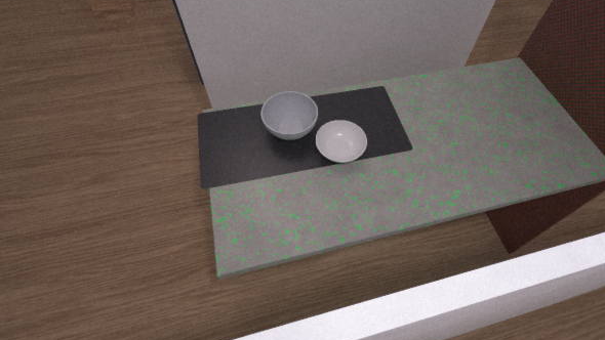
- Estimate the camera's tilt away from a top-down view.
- 31°
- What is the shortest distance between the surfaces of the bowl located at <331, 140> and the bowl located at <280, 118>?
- 1.7 centimeters
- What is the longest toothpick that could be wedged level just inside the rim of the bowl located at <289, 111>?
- 15.5 centimeters
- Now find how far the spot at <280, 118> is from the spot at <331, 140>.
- 17.5 centimeters
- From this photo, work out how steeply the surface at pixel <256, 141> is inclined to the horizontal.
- 0°
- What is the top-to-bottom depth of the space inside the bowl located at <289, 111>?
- 7.5 centimeters
